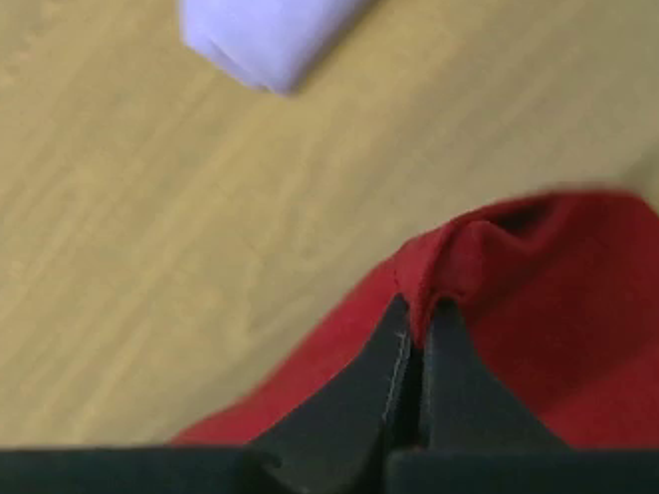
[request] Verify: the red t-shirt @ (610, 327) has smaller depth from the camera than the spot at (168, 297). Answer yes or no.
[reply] yes
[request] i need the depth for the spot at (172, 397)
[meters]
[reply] 0.331 m or so.
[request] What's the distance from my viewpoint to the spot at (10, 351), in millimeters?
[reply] Depth: 406 mm.
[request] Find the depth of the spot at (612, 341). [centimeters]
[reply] 20.5 cm.
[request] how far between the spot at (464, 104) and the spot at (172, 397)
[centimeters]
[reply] I get 17.5 cm.
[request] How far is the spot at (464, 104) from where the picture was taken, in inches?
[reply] Looks like 9.3 in.
